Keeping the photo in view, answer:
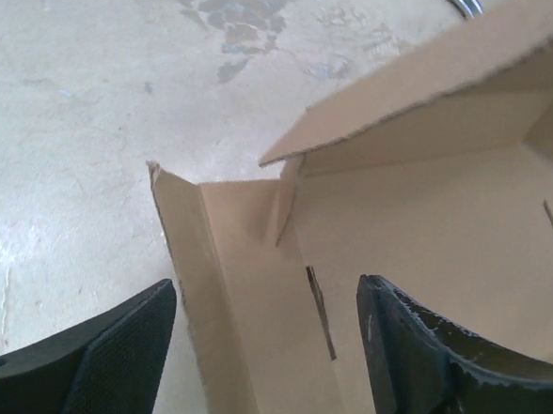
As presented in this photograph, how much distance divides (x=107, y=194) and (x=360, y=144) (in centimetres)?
17.1

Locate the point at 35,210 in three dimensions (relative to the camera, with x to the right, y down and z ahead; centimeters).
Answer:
(-14.5, 0.2, 24.7)

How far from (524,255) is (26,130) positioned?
0.39 metres

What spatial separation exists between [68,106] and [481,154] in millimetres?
332

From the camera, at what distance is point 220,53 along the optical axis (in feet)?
1.06

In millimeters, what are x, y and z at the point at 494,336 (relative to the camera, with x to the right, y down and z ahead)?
(167, 100, 299)

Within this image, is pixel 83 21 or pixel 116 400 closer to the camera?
pixel 116 400

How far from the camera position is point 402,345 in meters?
0.10

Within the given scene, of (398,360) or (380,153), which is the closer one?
(398,360)

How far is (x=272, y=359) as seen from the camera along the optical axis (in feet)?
0.75

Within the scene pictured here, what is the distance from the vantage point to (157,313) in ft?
0.41

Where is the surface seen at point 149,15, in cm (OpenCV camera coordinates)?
(-9.8, -14.8, 31.7)

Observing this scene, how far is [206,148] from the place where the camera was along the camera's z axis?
0.29 m

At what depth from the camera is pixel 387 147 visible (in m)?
0.29

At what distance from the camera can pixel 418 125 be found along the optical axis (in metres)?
0.28

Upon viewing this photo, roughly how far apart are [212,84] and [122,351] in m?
0.25

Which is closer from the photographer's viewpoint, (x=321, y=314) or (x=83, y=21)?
(x=321, y=314)

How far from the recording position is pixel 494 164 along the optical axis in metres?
0.35

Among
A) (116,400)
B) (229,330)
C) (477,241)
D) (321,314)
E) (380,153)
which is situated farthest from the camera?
(477,241)

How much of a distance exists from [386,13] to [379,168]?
0.18 metres

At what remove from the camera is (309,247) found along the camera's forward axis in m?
0.27

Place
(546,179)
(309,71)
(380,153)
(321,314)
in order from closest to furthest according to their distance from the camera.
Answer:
(321,314)
(380,153)
(309,71)
(546,179)

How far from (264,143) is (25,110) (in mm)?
158
